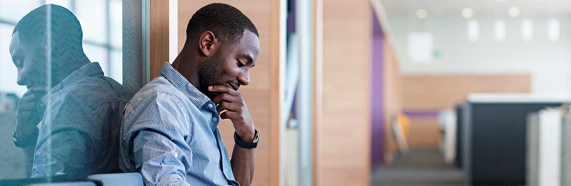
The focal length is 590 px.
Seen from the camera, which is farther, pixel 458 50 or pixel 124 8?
pixel 458 50

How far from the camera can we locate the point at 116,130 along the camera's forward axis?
1407 millimetres

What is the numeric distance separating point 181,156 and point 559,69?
1470 cm

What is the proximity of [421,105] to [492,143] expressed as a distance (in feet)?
28.5

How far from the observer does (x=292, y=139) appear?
3.47m

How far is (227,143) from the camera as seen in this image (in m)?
1.95

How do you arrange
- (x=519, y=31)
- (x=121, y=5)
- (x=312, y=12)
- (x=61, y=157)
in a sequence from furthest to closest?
(x=519, y=31), (x=312, y=12), (x=121, y=5), (x=61, y=157)

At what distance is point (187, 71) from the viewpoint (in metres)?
1.41

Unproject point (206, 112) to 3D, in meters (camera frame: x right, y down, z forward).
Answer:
(-0.19, 0.05, 1.41)

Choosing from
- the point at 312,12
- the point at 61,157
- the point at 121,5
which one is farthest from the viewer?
the point at 312,12

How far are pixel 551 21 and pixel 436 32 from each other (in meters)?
5.07

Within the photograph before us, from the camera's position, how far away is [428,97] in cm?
1458

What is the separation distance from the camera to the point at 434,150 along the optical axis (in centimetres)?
1312

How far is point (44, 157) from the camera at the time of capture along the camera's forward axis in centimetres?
117

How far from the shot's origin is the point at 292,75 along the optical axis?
3430 mm

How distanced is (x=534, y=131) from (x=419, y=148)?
9.56 metres

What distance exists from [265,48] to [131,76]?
2.57ft

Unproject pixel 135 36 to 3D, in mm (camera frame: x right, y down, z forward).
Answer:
(-417, -158, 1627)

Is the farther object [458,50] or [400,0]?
[458,50]

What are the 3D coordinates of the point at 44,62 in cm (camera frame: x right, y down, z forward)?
(-48, -6, 117)

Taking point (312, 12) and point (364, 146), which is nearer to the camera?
point (312, 12)

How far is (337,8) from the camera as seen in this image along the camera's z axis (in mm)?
5281

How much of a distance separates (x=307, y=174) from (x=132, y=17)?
2661 millimetres
